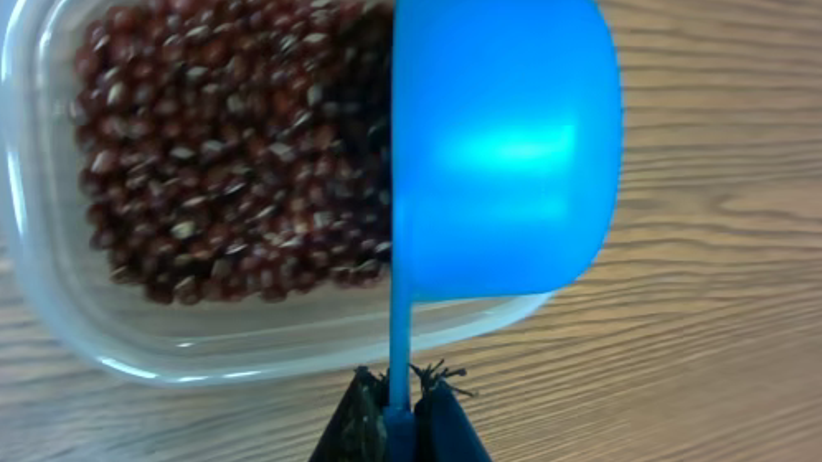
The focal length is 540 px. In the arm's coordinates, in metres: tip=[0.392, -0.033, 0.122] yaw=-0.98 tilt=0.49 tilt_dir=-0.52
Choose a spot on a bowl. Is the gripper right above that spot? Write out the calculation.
Bowl: pixel (208, 344)
Where the gripper would land: (306, 274)
Gap right in the picture ≈ -0.027 m
Gap up in the picture ≈ -0.042 m
Picture right, in the arm's axes = (cos(yaw), sin(yaw)) = (cos(-0.98), sin(-0.98)) = (0.557, -0.830)
Picture up, in the arm's axes = (-sin(yaw), cos(yaw)) = (0.830, 0.557)
Move = gap right × picture right + gap up × picture up = -0.027 × (0.557, -0.830) + (-0.042) × (0.830, 0.557) = (-0.050, -0.001) m
Target = tip + move = (0.392, -0.033) + (-0.050, -0.001) = (0.342, -0.034) m
Distance to move = √((-0.050)² + (-0.001)²) = 0.050 m
Lined up (within 0.02 m)? 0.050 ≥ 0.02, so no
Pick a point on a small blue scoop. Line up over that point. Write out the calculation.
Small blue scoop: pixel (505, 117)
Where the gripper would land: (306, 274)
Gap right in the picture ≈ 0.020 m
Gap up in the picture ≈ 0.049 m
Picture right, in the arm's axes = (cos(yaw), sin(yaw)) = (cos(-0.98), sin(-0.98)) = (0.557, -0.830)
Picture up, in the arm's axes = (-sin(yaw), cos(yaw)) = (0.830, 0.557)
Move = gap right × picture right + gap up × picture up = 0.020 × (0.557, -0.830) + 0.049 × (0.830, 0.557) = (0.052, 0.011) m
Target = tip + move = (0.392, -0.033) + (0.052, 0.011) = (0.444, -0.022) m
Distance to move = √(0.052² + 0.011²) = 0.053 m
Lined up already (within 0.02 m)? 0.053 ≥ 0.02, so no
